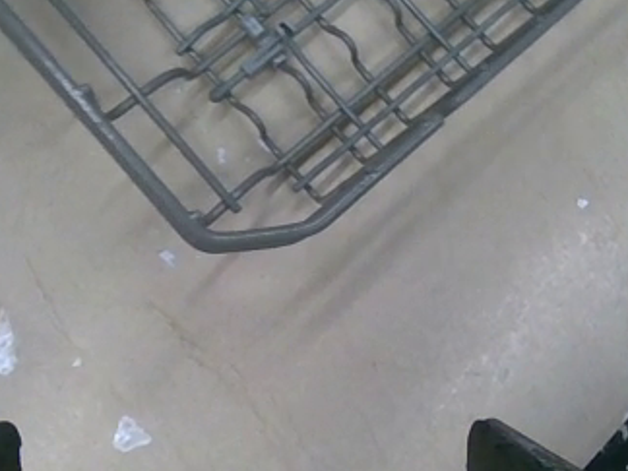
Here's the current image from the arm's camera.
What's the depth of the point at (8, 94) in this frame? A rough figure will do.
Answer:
About 14 inches.
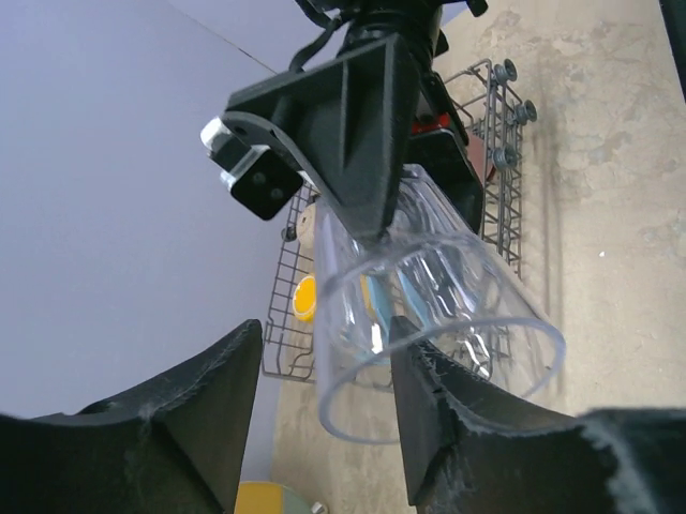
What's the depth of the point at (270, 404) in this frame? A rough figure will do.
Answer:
About 32 inches.
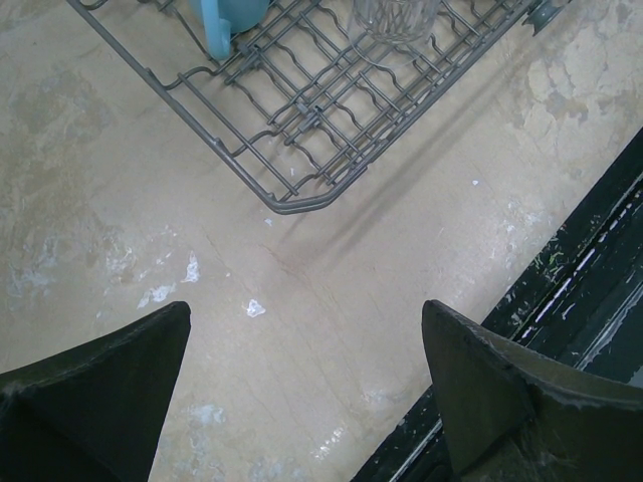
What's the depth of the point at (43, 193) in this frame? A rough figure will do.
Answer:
About 15 inches.
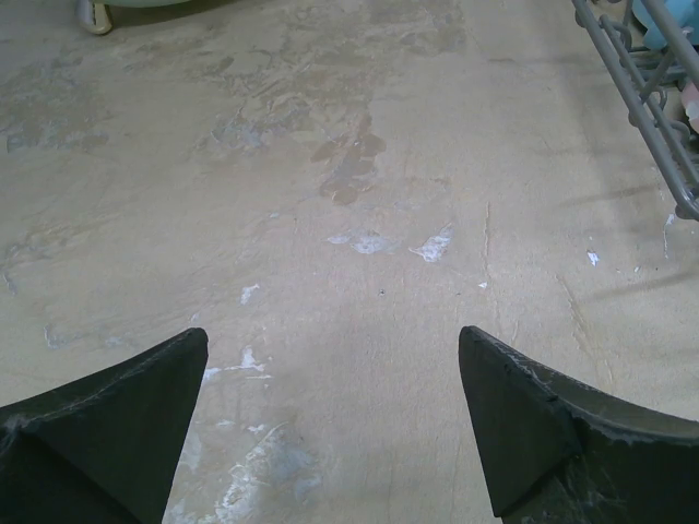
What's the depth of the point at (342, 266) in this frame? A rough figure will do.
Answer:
About 9 inches.
